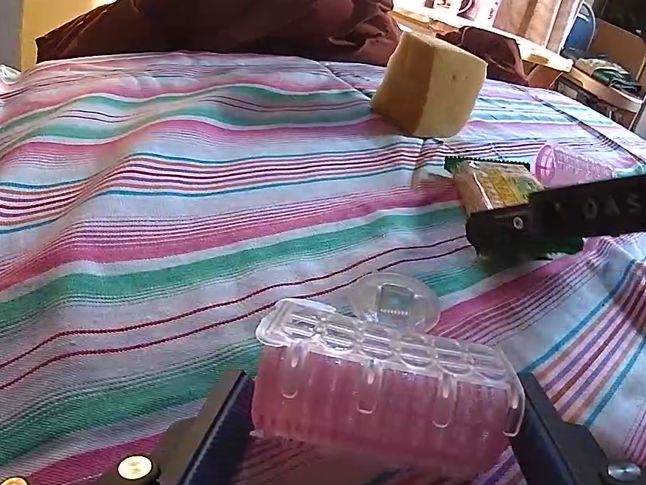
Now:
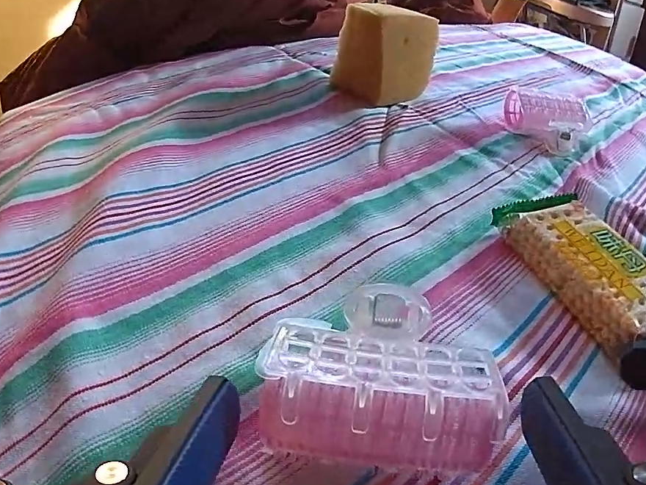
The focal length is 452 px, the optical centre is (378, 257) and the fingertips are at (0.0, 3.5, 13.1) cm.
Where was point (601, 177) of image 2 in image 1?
[622, 242]
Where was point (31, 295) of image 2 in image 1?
[35, 230]
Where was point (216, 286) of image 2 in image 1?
[234, 263]
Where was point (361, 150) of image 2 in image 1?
[394, 172]
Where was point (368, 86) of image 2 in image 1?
[408, 114]
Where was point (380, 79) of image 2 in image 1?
[422, 110]
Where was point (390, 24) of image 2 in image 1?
[442, 58]
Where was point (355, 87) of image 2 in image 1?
[395, 114]
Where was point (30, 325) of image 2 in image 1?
[28, 257]
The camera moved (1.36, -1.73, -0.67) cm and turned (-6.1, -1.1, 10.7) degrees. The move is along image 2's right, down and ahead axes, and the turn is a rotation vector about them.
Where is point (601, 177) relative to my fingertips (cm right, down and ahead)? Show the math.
Match in image 1: (622, 242)
Lens distortion: large, but it has little effect on this depth
Without the rotation = (622, 242) rotated by (6.1, 1.1, -10.7) degrees = (625, 146)
Shift in y = 146 - 177 = -31 px
Pixels from centre = 146 - 257 = -111 px
Depth = (focal length * move down - pixels from centre * move ahead) / shift = (452 * (-1.73) - (-111) * (-0.67)) / (-31) = (-781.96 - 74.37) / (-31) = -856.33 / (-31) = 27.6 cm
Right of the camera ~ 15.1 cm
Down from the camera ~ -5.4 cm
Offset = (right, down, depth) - fingertips = (15.1, -5.4, 27.6) - (0.0, 3.5, 13.1) = (15.1, -8.9, 14.5) cm
Between the fingers? no
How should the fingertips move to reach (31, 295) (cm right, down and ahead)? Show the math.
Match in image 1: (35, 230)
Lens distortion: large, but it has little effect on this depth
Without the rotation = (35, 230) rotated by (6.1, 1.1, -10.7) degrees = (43, 245)
Shift in y = 245 - 295 = -50 px
Pixels from centre = 245 - 257 = -12 px
Depth = (focal length * move down - pixels from centre * move ahead) / shift = (452 * (-1.73) - (-12) * (-0.67)) / (-50) = (-781.96 - 8.04) / (-50) = -790 / (-50) = 15.8 cm
Right of the camera ~ -15.6 cm
Down from the camera ~ 1.7 cm
Offset = (right, down, depth) - fingertips = (-15.6, 1.7, 15.8) - (0.0, 3.5, 13.1) = (-15.6, -1.8, 2.7) cm
Between the fingers? no
